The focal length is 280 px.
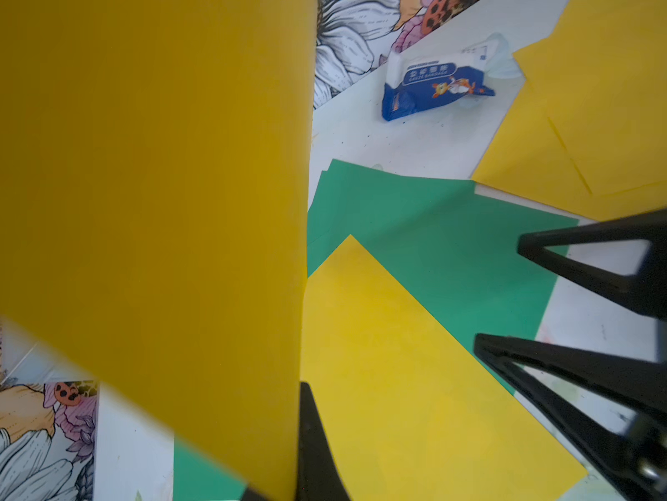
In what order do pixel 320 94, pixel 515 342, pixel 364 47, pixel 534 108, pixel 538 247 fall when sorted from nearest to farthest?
1. pixel 515 342
2. pixel 538 247
3. pixel 534 108
4. pixel 364 47
5. pixel 320 94

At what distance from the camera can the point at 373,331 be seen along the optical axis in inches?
13.80

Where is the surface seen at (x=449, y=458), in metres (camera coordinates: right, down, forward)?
(0.110, 0.188, 0.295)

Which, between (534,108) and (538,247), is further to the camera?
(534,108)

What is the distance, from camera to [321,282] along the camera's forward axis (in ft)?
1.282

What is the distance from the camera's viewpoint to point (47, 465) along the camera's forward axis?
415 mm

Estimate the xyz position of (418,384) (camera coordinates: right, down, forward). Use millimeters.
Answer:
(88, 134, 320)

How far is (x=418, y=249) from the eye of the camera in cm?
36.2

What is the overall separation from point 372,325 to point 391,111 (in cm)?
28.2

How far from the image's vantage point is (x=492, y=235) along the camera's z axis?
1.118 ft

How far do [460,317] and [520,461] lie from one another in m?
0.122

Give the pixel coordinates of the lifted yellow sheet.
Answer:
[101, 173]

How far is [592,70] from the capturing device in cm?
35.9

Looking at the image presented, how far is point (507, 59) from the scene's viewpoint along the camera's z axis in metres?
0.398

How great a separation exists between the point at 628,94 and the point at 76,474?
929 millimetres

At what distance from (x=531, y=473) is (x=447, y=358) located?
10.1 cm

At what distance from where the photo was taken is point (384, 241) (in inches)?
14.90

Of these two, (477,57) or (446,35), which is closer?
(477,57)
